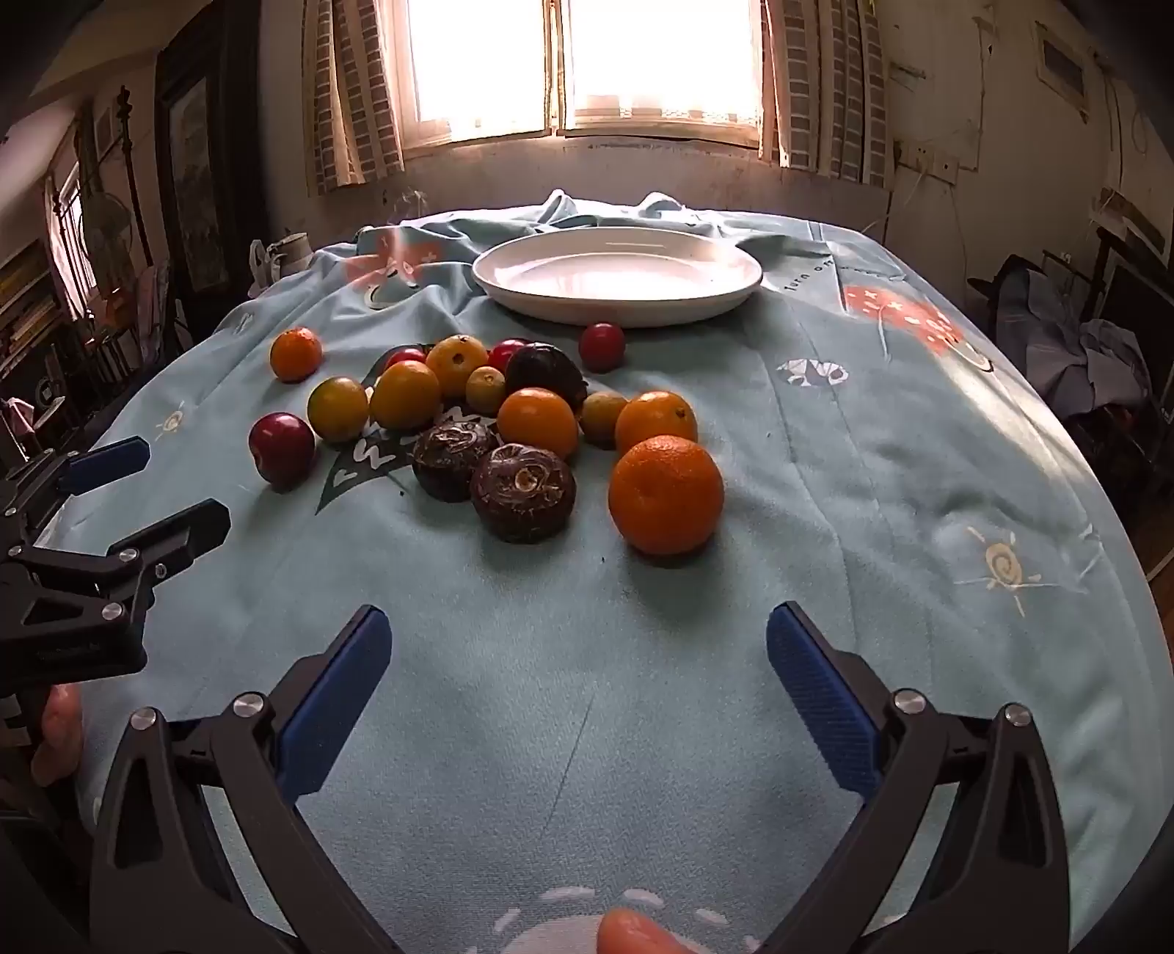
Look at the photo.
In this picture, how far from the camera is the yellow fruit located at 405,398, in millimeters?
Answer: Approximately 230 millimeters.
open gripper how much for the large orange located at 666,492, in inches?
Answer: Approximately 1.7 inches.
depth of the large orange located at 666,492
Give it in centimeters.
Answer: 15.6 centimeters, roughly.
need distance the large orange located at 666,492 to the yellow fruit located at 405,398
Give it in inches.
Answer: About 6.0 inches, straight-line.
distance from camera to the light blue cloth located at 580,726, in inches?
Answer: That's 4.8 inches.
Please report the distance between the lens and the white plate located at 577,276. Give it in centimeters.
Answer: 40.4 centimeters.
